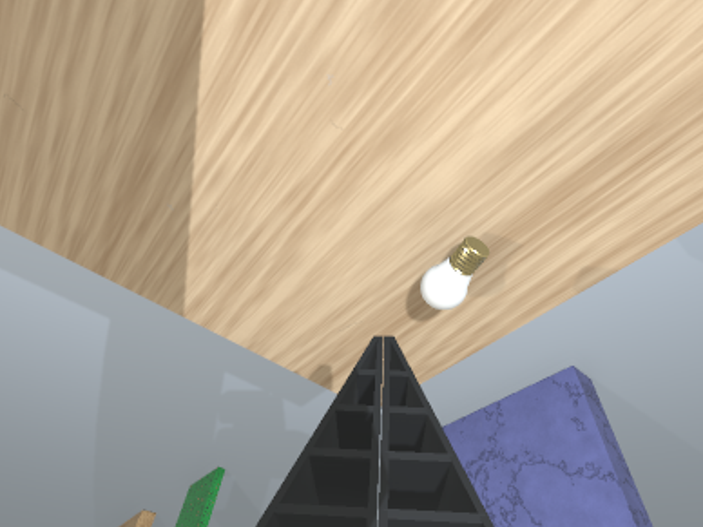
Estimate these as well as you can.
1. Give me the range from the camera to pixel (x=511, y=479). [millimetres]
1087 millimetres
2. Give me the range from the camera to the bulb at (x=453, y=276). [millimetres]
161 millimetres
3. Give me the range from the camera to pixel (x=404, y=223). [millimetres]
166 millimetres
